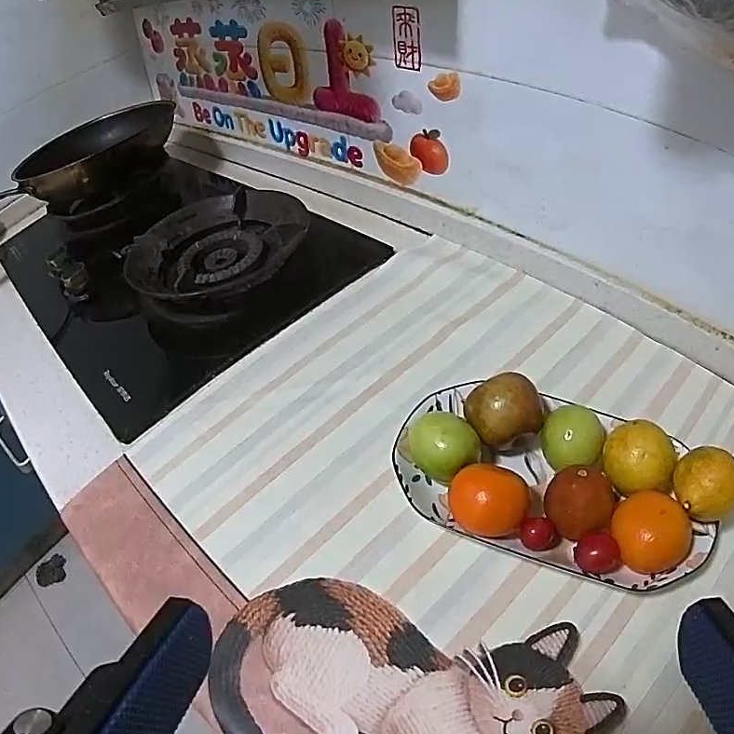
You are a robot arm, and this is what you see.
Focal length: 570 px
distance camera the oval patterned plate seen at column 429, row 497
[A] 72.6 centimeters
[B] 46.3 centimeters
B
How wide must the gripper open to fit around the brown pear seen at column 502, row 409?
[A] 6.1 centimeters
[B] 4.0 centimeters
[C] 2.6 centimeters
A
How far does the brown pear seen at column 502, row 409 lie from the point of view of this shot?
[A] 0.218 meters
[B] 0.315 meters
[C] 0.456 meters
C
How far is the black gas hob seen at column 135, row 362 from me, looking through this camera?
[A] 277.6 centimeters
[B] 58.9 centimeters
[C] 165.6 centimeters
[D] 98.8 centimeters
B
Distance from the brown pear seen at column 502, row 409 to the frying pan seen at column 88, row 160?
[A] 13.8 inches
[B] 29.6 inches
B
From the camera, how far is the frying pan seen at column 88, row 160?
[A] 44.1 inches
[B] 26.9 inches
B
